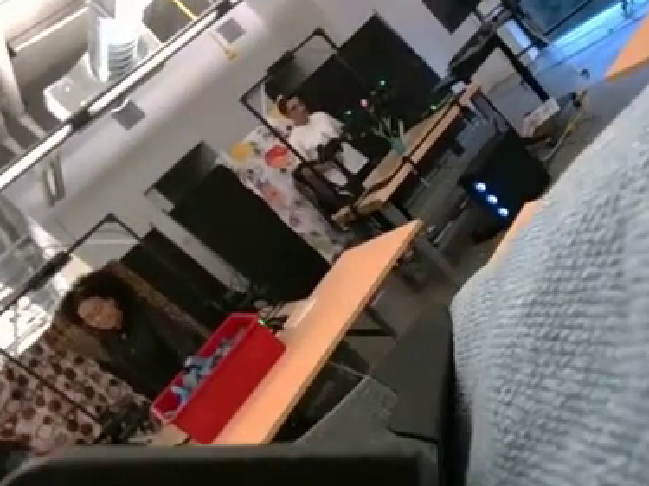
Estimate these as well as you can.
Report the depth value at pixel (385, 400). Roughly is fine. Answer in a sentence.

By my estimate, pixel (385, 400) is 0.07 m from the camera.

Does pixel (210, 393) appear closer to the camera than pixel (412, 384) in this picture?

no

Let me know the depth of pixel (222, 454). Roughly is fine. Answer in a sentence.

Relative to the camera, pixel (222, 454) sits at a depth of 0.04 m.

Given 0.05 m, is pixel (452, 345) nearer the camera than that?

no

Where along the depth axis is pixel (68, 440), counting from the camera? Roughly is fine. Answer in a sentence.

The estimated depth of pixel (68, 440) from the camera is 3.06 m.

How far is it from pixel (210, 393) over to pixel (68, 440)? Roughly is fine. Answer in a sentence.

The distance separating pixel (210, 393) and pixel (68, 440) is roughly 1.15 m.

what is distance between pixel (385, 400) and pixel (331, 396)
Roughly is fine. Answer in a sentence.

The segment joining pixel (385, 400) and pixel (331, 396) has a length of 2.64 m.

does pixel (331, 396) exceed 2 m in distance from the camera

yes

